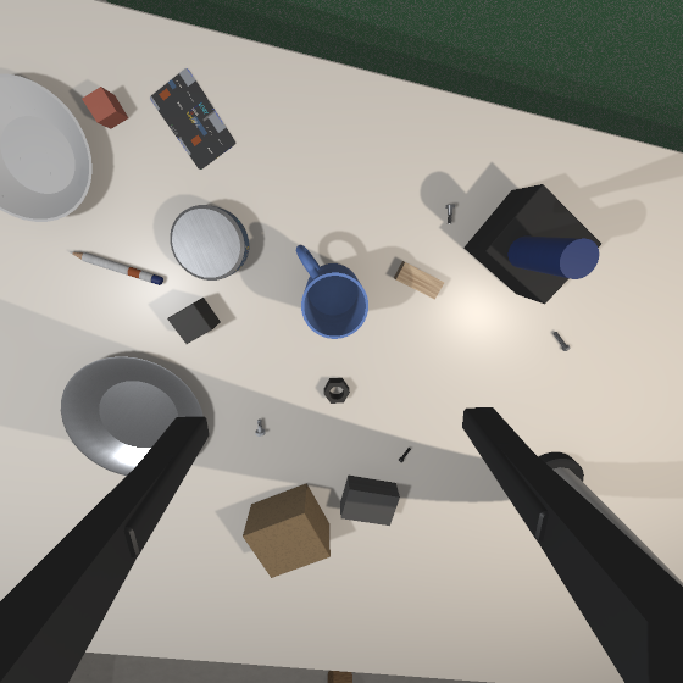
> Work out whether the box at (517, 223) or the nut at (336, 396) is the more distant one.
The nut.
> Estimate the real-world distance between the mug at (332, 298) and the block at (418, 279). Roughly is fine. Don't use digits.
Eleven centimetres.
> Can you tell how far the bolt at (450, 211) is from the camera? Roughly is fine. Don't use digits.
Forty-two centimetres.
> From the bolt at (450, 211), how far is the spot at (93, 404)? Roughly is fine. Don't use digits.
Fifty-five centimetres.
